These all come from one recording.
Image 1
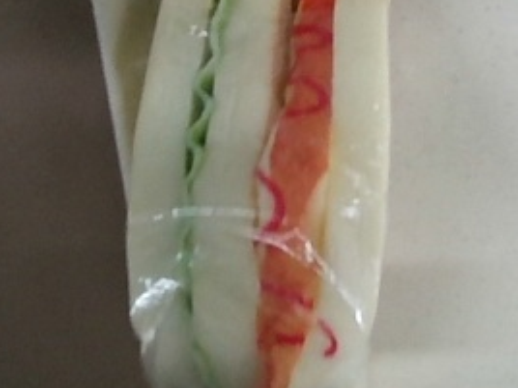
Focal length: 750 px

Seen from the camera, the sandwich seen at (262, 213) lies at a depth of 13.6 centimetres.
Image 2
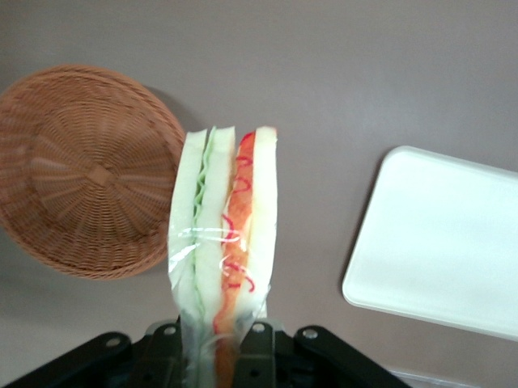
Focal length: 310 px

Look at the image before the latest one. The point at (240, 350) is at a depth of 12.8 centimetres.
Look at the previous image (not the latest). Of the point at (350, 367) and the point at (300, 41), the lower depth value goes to the point at (350, 367).
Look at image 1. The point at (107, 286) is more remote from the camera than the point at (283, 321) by 8.7 centimetres.
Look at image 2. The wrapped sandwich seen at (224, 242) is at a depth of 13.3 centimetres.
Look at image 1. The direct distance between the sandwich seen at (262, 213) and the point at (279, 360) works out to 2.6 centimetres.
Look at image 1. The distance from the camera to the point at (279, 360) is 12.7 centimetres.
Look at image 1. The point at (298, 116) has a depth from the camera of 14.3 centimetres.
